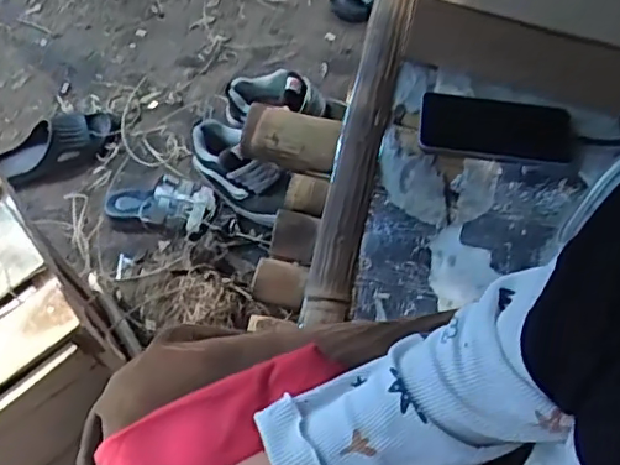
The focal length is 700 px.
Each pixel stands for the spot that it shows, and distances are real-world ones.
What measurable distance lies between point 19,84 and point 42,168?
9.26 inches

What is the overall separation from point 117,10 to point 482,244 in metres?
1.243

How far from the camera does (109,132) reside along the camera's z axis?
1426 millimetres

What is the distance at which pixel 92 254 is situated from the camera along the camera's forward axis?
4.273ft

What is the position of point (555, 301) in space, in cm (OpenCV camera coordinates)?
(13.8, 3.9, 39.4)

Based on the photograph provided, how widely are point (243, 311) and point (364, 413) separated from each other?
2.408 ft

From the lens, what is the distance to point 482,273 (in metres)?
0.688

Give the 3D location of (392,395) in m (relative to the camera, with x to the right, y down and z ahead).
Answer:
(0.056, 0.110, 0.478)

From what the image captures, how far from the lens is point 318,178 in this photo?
751mm

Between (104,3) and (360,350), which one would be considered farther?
(104,3)

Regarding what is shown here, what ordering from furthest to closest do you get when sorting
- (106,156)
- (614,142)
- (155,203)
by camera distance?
1. (106,156)
2. (155,203)
3. (614,142)

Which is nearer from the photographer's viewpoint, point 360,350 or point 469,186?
point 360,350

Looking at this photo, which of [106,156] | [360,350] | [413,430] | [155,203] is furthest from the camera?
[106,156]

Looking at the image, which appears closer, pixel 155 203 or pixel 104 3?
pixel 155 203

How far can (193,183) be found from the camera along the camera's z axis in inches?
51.10

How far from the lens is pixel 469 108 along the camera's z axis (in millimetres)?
752

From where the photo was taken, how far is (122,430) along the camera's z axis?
1.917 ft

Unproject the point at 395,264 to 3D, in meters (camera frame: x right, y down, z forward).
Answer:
(0.085, 0.031, 0.697)

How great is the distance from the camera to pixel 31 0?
1.640m

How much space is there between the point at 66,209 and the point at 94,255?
10.9 centimetres

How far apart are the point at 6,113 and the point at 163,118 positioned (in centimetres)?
35.1

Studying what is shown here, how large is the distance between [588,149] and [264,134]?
338 mm

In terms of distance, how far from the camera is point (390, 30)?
0.768 m
